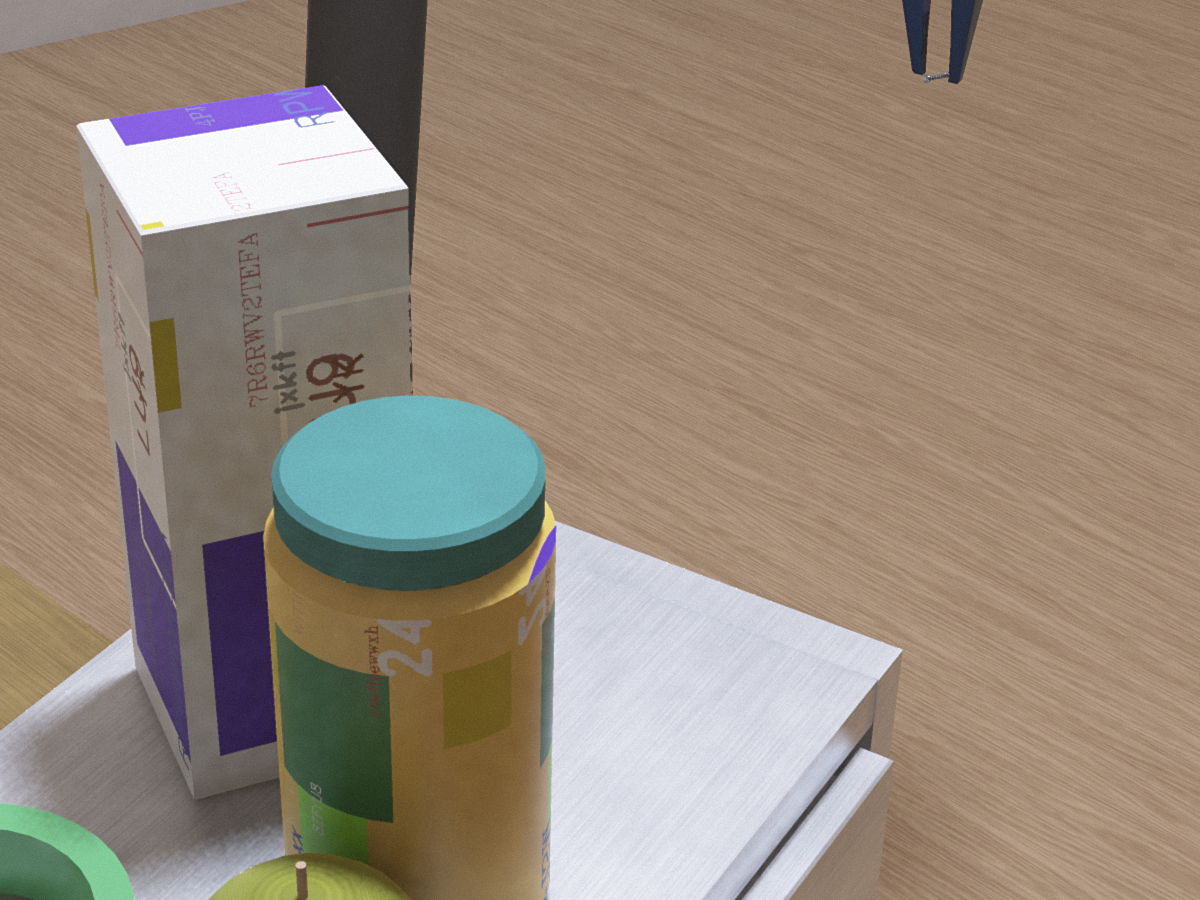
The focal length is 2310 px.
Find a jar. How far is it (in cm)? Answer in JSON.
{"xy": [415, 646], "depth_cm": 54.5}
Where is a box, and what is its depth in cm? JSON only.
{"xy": [225, 368], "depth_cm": 59.3}
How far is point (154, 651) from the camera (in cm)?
67.4
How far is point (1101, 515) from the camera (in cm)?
336.1
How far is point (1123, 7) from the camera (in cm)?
496.6
